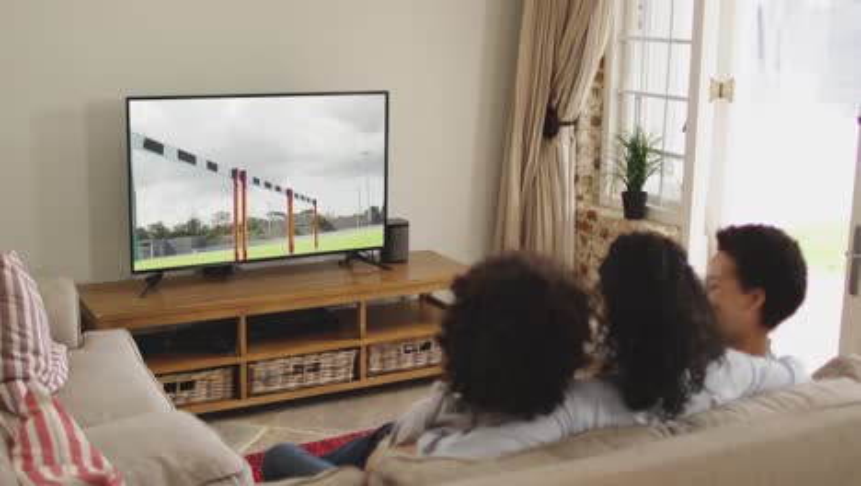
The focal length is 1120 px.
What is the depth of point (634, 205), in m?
4.930
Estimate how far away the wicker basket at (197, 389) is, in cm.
428.9
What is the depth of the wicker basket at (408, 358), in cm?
469.9
